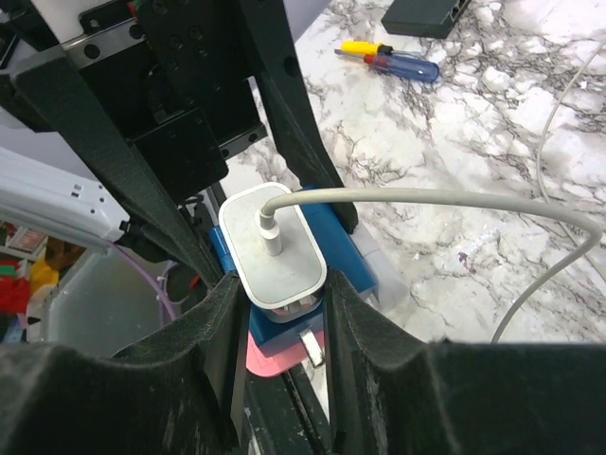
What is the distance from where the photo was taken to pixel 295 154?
0.630 feet

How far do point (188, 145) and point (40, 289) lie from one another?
96.60 inches

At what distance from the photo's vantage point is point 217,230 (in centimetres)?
16.8

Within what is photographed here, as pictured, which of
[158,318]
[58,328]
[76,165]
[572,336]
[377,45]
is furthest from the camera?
[58,328]

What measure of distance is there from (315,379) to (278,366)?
23.0cm

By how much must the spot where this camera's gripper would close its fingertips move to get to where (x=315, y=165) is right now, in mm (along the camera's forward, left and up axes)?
(27, -10, 50)

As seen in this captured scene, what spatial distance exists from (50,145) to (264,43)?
687 millimetres

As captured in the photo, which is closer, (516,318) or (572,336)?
(572,336)

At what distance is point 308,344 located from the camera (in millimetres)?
156

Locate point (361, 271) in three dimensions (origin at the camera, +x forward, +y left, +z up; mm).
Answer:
(163, -24, -18)

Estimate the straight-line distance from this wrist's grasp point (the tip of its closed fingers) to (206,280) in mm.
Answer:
41

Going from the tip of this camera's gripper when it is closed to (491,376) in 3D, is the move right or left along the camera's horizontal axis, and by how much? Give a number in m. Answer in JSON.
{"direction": "right", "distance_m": 0.022}

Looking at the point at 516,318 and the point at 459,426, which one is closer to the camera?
the point at 459,426

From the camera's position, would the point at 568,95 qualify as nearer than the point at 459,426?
No

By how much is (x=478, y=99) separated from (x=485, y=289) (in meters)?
0.214

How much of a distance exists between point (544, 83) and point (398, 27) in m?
0.219

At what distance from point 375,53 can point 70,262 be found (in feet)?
7.472

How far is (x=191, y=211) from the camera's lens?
2.179ft

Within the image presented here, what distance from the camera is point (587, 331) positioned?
0.915 feet

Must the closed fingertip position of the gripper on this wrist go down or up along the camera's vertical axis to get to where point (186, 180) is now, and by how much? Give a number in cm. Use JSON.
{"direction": "up", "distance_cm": 4.7}

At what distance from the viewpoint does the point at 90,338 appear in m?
0.729

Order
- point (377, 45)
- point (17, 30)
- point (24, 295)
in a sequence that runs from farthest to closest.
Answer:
point (24, 295) > point (377, 45) > point (17, 30)

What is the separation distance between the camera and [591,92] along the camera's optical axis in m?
0.339

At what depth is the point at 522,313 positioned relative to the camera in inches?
12.17

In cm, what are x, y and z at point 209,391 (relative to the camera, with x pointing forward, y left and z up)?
(7.6, 2.0, -3.3)

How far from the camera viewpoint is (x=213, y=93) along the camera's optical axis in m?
0.186

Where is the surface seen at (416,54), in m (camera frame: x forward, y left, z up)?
(0.485, -0.145, 0.231)
